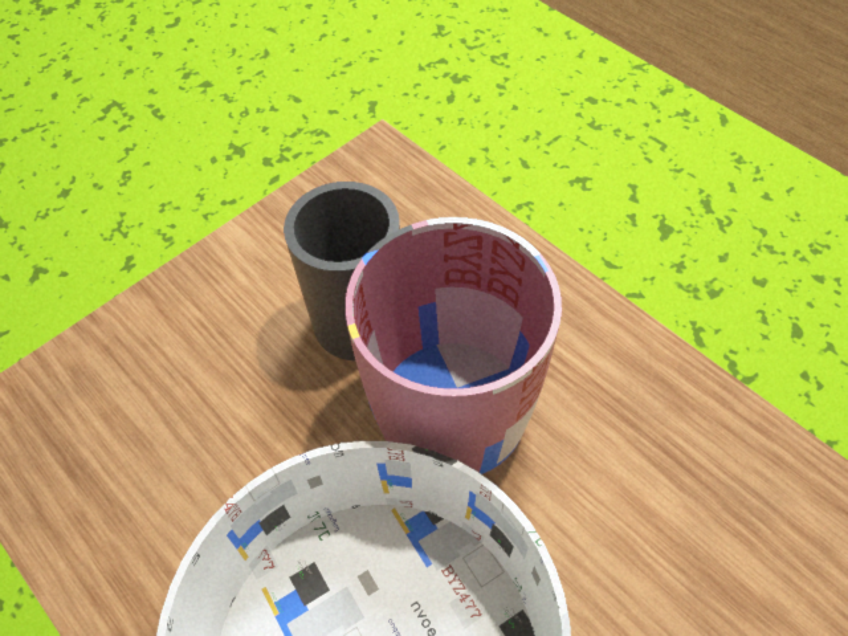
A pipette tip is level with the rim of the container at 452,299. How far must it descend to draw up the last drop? 9 centimeters
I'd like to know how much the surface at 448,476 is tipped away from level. 89 degrees
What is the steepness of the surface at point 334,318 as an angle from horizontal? 89 degrees
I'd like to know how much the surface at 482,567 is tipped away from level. 0 degrees
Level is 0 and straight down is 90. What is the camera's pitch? 57 degrees
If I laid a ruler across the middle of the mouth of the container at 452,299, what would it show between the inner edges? 8 centimeters
